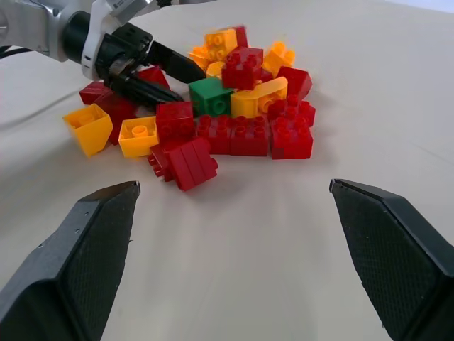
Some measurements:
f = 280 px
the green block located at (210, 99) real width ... 41 millimetres.
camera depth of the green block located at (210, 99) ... 259 millimetres.
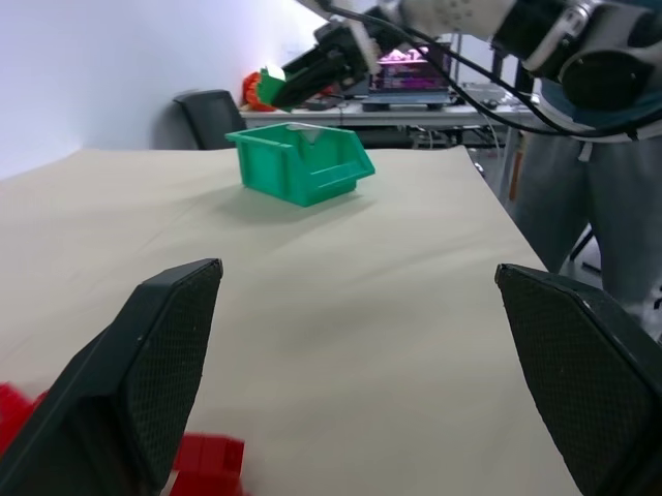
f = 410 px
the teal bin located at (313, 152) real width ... 179 millimetres.
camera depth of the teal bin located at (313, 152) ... 602 millimetres.
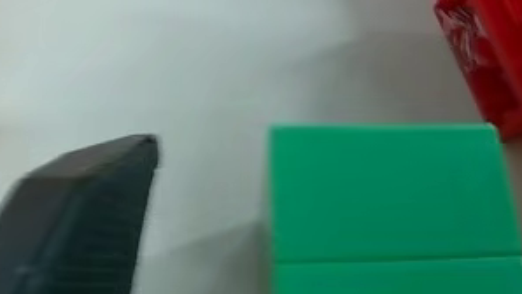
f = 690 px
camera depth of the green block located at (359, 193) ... 92 millimetres.
